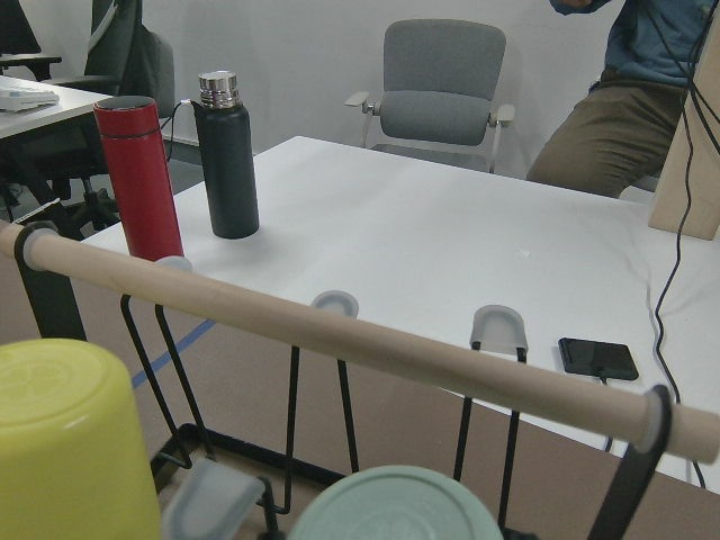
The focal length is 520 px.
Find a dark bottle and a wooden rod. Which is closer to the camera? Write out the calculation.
Dark bottle: at (221, 117), depth ≈ 68.0 cm
Wooden rod: at (554, 396), depth ≈ 14.2 cm
Compare the depths: 14.2 < 68.0
Answer: wooden rod
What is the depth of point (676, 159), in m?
0.795
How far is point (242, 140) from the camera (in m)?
0.706
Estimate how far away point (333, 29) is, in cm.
228.1
